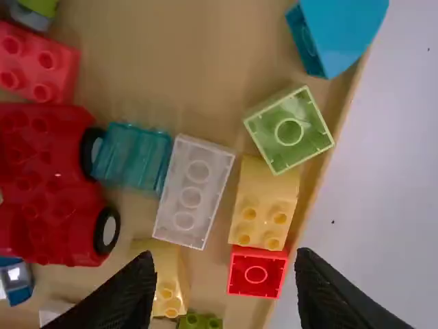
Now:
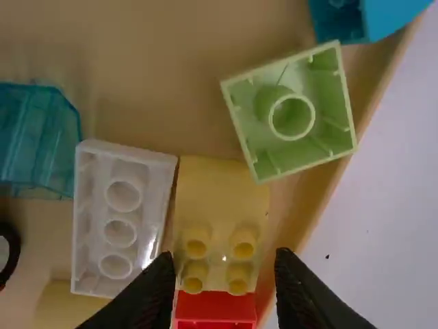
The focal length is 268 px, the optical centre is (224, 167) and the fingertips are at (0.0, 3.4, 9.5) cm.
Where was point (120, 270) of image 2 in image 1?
[186, 224]
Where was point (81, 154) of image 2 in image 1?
[176, 142]
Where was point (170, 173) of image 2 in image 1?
[230, 159]
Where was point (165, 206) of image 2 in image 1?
[225, 181]
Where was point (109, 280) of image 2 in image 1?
[178, 231]
